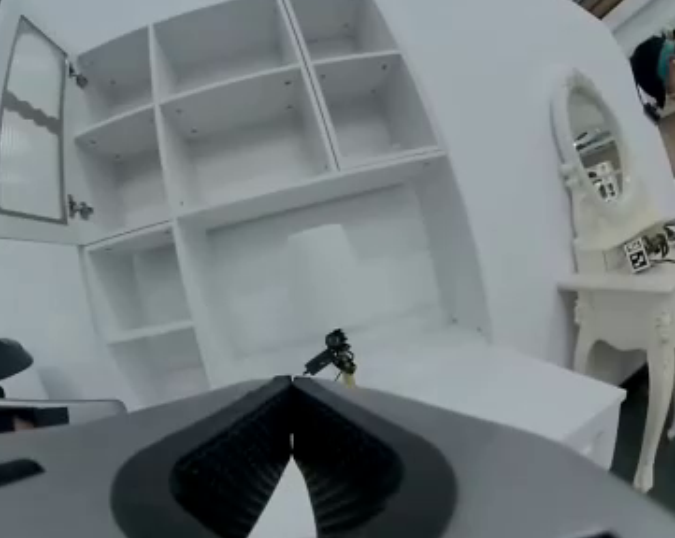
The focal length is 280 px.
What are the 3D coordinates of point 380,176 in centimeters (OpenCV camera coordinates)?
(12.3, -25.4, 75.7)

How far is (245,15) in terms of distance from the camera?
666 mm

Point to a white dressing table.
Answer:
[632,290]

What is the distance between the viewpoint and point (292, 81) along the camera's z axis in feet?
2.23

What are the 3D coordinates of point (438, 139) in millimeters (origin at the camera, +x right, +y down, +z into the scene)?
(269, -330, 680)

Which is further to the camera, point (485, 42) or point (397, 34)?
point (485, 42)

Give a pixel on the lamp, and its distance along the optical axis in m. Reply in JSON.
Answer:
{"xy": [331, 281], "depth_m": 0.473}

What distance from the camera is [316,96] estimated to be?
2.077 feet

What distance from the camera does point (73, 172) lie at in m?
0.54

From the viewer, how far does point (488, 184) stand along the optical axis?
37.83 inches

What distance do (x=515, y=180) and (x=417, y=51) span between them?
61.7 cm

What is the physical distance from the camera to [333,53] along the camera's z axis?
881 millimetres

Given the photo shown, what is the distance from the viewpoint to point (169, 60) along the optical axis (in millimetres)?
716

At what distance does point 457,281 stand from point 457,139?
0.52 metres

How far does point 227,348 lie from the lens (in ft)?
2.51

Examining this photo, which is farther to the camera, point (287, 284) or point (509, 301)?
point (509, 301)

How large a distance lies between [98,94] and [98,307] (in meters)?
0.75

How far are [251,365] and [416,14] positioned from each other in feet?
4.93
